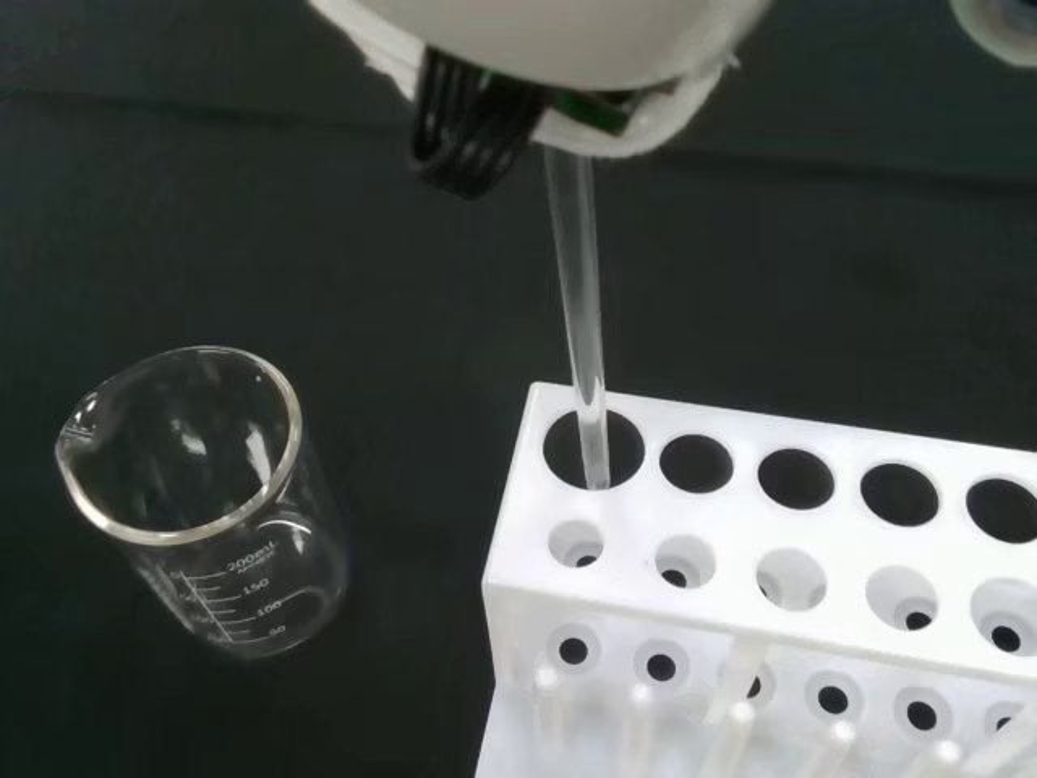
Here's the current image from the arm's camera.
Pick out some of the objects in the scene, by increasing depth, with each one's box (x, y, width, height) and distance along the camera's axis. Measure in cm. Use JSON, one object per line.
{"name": "white test tube rack", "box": [478, 384, 559, 394], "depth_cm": 28.6}
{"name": "glass beaker", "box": [55, 347, 292, 311], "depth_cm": 33.6}

